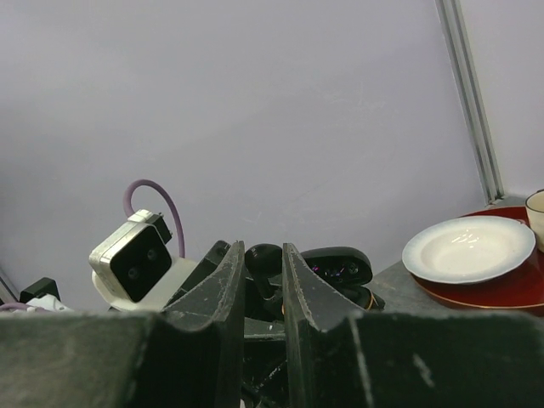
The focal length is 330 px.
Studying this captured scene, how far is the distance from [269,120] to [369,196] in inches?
11.03

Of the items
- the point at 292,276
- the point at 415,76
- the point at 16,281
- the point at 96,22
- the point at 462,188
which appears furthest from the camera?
the point at 462,188

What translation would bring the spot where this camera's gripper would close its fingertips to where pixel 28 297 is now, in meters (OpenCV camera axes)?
(-0.296, 0.094, 0.256)

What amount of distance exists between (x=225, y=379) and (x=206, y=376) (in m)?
0.010

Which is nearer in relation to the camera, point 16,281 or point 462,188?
point 16,281

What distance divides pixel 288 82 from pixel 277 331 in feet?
1.837

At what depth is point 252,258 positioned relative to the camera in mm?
145

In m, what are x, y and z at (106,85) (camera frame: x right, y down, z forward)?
(-0.283, -0.206, 0.570)

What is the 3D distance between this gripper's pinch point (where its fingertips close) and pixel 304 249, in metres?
0.583

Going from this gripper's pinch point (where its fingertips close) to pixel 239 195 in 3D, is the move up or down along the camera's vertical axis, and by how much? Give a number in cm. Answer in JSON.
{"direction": "up", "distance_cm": 3.8}

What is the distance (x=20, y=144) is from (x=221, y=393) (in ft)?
2.132

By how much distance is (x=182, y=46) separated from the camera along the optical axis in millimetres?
591

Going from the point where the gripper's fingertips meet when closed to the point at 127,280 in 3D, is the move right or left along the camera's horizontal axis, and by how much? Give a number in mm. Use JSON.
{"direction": "left", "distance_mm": 90}

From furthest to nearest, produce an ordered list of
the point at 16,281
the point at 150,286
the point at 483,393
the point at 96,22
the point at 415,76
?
the point at 415,76
the point at 16,281
the point at 96,22
the point at 150,286
the point at 483,393

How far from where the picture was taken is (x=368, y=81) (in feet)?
2.274

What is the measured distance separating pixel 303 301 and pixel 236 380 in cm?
2.4

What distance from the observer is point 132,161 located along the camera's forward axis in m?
0.603

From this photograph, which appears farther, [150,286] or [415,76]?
[415,76]

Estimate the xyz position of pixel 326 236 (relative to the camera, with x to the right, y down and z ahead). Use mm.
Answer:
(124, 70, 731)

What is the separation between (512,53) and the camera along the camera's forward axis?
636mm

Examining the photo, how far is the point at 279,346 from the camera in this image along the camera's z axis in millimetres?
190

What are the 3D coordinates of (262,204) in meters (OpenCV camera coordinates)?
(-0.017, -0.001, 0.681)

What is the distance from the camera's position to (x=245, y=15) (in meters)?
0.609

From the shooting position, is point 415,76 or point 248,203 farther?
point 415,76

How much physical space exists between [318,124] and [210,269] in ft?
1.688

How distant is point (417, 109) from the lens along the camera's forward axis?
734 millimetres

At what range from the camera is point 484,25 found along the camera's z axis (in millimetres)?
659
